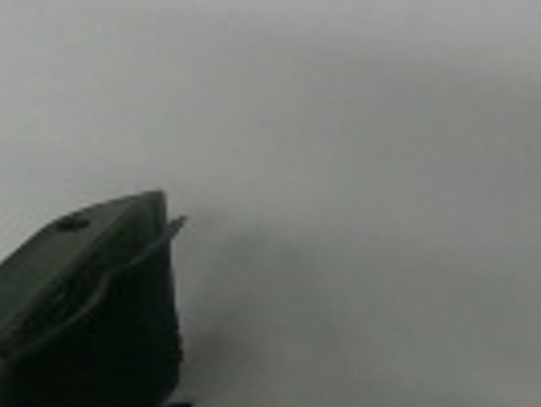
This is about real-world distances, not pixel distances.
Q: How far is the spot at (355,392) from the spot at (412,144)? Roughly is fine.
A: Just about 0.03 m.
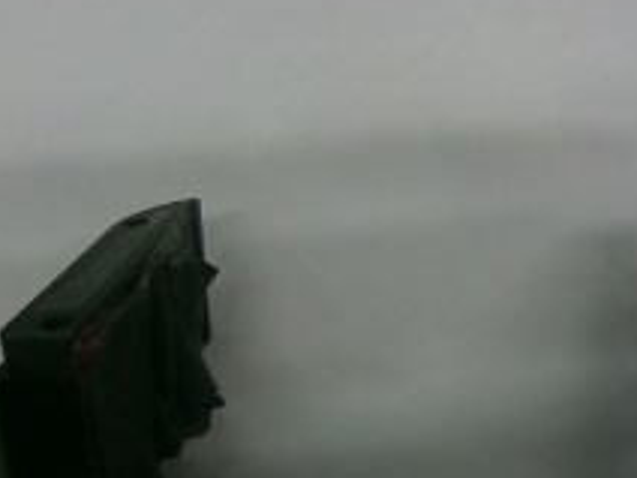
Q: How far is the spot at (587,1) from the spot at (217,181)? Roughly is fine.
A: Just about 0.10 m.
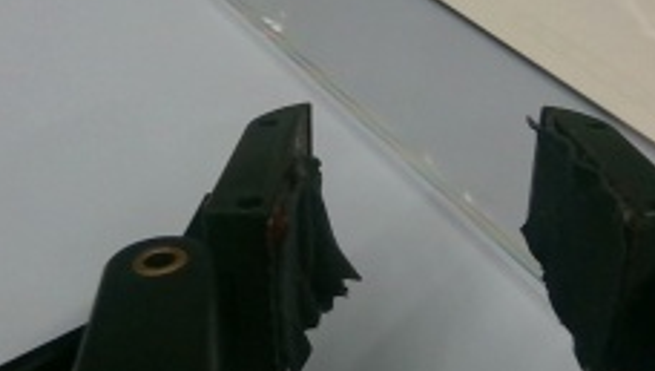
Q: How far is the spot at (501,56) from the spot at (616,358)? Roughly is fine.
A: Just about 0.14 m.
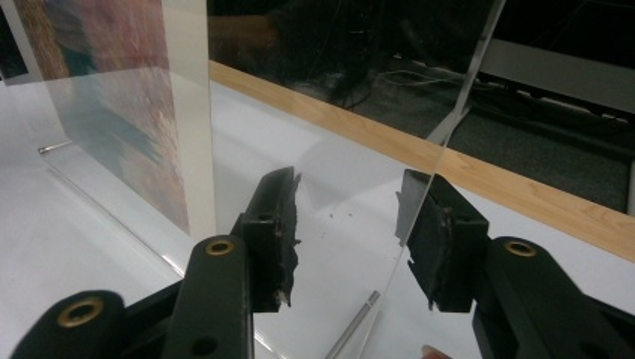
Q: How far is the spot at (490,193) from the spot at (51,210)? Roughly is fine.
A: Just about 0.41 m.
